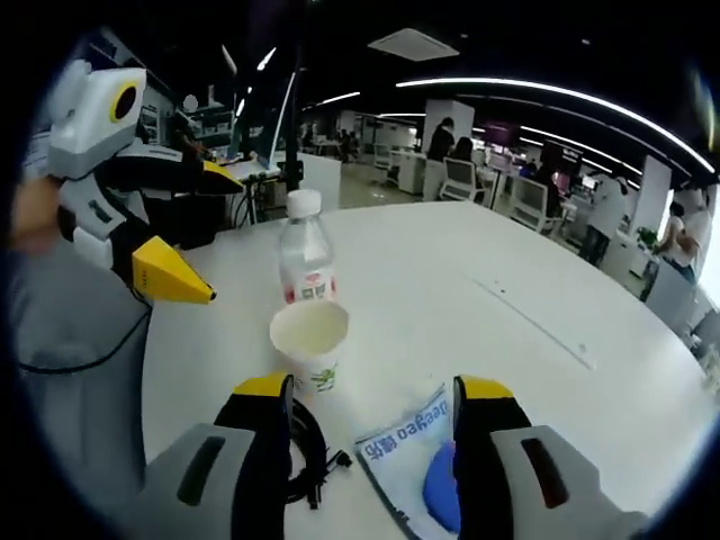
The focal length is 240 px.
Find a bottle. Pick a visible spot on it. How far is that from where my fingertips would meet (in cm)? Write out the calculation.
Where the fingertips would meet: pixel (390, 370), depth ≈ 12.8 cm
Bottle: pixel (306, 248), depth ≈ 21.0 cm
Ahead = object depth - fingertip depth = 21.0 - 12.8 = 8.2 cm
Right of the fingertips ≈ -6.9 cm
Down from the fingertips ≈ -7.8 cm
Total distance = √(ahead² + right² + down²) = √(8.2² + (-6.9)² + (-7.8)²) = 13.3 cm
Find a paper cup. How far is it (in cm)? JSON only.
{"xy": [308, 331], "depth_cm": 21.2}
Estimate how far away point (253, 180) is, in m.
0.466
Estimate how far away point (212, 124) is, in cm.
308.6
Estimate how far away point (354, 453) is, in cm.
16.7
